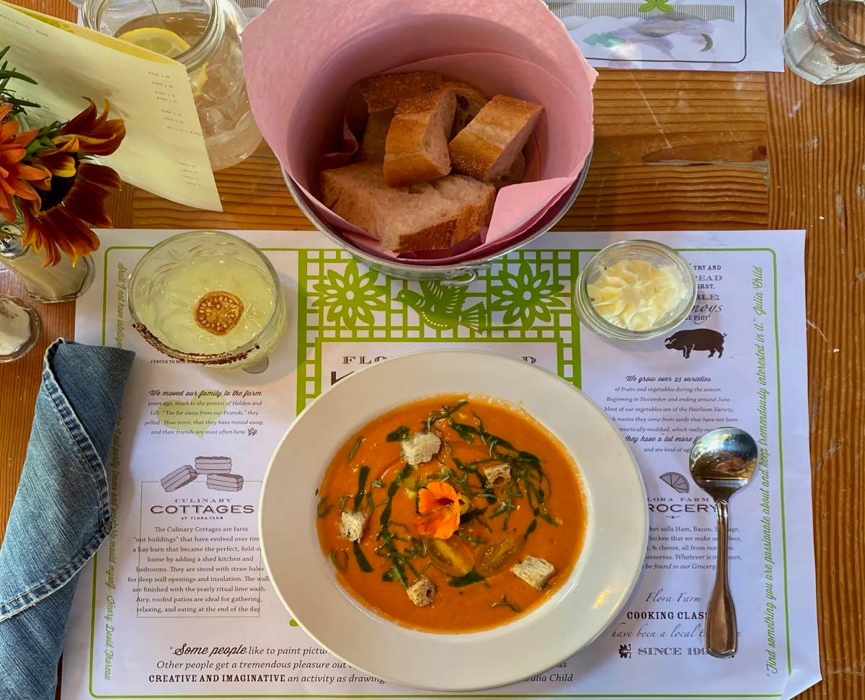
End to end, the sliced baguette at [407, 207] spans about 10.1 centimeters.
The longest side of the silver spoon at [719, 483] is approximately 15.1 centimeters.
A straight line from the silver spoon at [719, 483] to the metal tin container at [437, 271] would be 23.6 centimeters long.
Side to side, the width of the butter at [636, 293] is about 6.4 centimeters.
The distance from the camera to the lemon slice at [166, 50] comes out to 60.7 centimeters.
